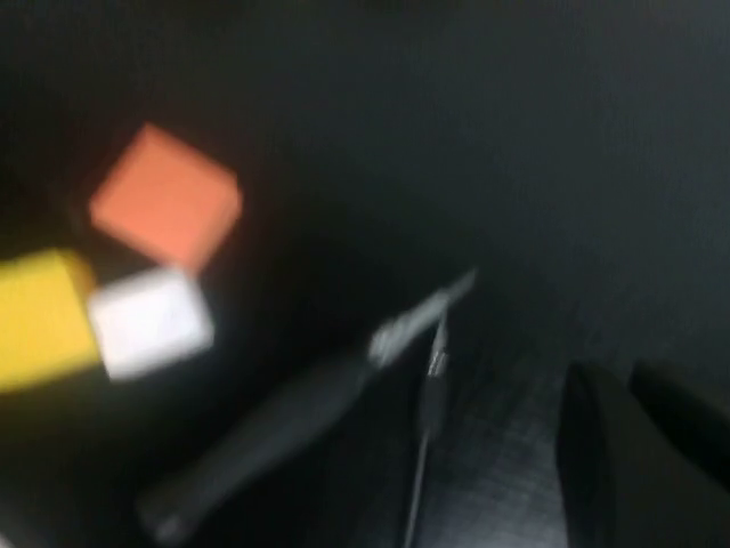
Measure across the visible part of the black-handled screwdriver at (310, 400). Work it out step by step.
Physical span ~ 2.1 cm
Opposite edges: (295, 380), (331, 426)
Span in pixels = sqrt((331 - 295)**2 + (426 - 380)**2) = 58 px
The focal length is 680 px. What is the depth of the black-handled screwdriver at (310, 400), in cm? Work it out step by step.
Depth = focal length * physical span / span in pixels = 680 * 2.1 / 58 = 24.6 cm
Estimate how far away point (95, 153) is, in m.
0.244
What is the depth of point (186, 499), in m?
0.227
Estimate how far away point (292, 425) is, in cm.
23.1
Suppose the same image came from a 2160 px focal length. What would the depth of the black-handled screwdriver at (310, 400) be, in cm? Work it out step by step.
Depth = focal length * physical span / span in pixels = 2160 * 2.1 / 58 = 78.2 cm
